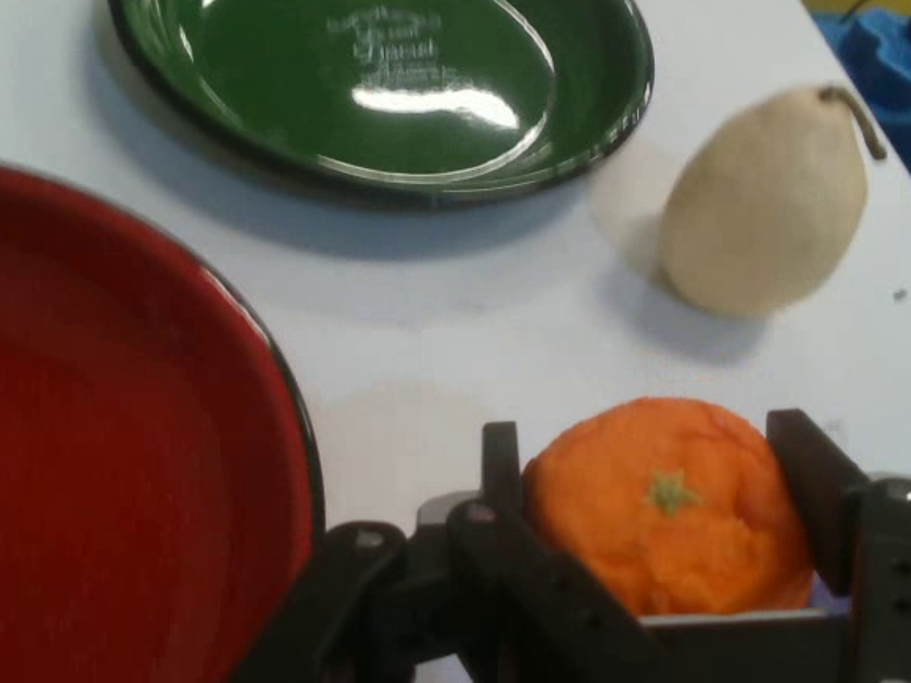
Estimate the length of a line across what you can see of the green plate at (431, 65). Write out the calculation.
Real size ≈ 20.6 cm
Opposite edges: (139, 66), (652, 66)
Size in the image = 652 − 139 = 513 px
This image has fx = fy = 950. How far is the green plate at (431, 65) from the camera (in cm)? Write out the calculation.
Distance from the camera = focal length × real size / size in the image = 950 × 20.6 / 513 = 38.1 cm
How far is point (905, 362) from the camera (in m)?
0.382
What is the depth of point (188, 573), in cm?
25.7
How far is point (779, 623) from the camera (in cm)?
11.2
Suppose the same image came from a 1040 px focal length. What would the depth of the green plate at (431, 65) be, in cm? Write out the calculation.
Distance from the camera = focal length × real size / size in the image = 1040 × 20.6 / 513 = 41.8 cm
